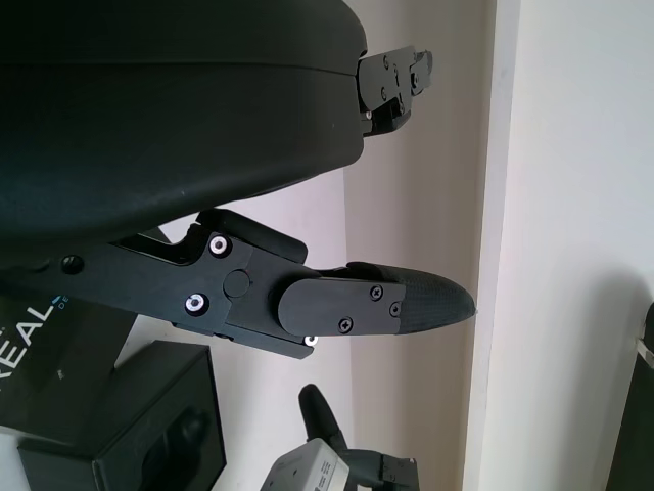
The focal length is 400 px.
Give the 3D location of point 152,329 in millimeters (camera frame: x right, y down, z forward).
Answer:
(-91, 46, 210)

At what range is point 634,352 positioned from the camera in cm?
66.1

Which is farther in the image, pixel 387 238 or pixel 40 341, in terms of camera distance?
pixel 387 238

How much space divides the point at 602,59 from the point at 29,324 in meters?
0.647

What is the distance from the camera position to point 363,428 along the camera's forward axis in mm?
707

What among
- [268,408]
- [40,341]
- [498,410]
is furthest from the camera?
[498,410]

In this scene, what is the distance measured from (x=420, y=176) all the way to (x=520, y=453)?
59.3cm

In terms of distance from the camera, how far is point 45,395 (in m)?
0.117

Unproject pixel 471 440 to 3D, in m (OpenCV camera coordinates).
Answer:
(0.231, 0.314, 0.631)

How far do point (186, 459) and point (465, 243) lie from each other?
1.520 feet

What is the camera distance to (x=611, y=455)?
74.0 centimetres

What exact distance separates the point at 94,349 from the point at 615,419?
34.29 inches

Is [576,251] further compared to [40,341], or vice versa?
[576,251]

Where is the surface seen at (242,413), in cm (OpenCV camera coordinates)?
(-6.7, 13.8, 32.0)

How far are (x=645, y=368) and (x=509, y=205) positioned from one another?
36.5 cm

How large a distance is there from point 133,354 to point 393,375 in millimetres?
532

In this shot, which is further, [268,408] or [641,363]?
[641,363]

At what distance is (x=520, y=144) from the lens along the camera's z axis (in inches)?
22.00

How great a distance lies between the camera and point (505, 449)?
29.91 inches

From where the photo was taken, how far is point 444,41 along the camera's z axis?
0.468 meters

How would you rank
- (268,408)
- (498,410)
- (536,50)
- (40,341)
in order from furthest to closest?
(498,410) > (536,50) > (268,408) > (40,341)

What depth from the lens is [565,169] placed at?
1.857 ft

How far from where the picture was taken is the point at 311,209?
1.484 feet
